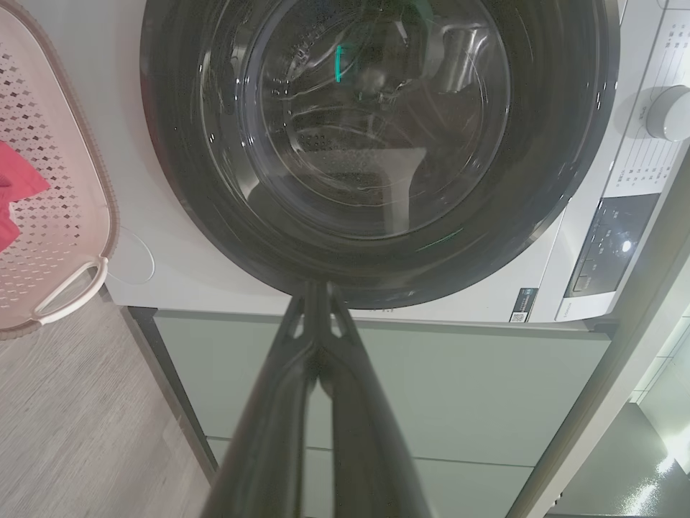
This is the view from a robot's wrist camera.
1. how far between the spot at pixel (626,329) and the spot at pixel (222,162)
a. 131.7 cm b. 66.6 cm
b. 66.6 cm
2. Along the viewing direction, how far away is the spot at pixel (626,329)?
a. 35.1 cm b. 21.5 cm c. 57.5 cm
c. 57.5 cm
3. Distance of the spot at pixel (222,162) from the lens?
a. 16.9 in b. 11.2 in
a. 16.9 in
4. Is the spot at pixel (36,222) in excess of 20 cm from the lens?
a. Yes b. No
a. Yes
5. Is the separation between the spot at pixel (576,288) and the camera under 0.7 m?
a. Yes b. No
a. Yes
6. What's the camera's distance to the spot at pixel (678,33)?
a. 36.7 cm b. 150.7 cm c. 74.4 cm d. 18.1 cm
a. 36.7 cm
